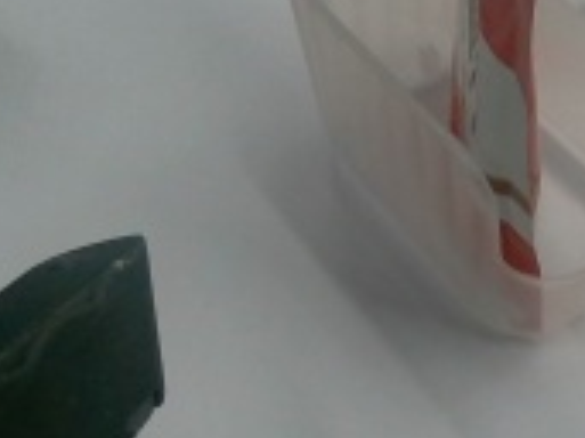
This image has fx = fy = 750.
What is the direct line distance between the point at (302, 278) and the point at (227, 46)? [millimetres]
134
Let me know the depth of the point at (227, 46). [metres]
0.355
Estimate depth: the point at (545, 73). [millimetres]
280
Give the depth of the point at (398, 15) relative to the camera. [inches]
11.5
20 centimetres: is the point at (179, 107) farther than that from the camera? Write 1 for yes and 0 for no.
1
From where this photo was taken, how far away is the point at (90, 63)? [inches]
14.0
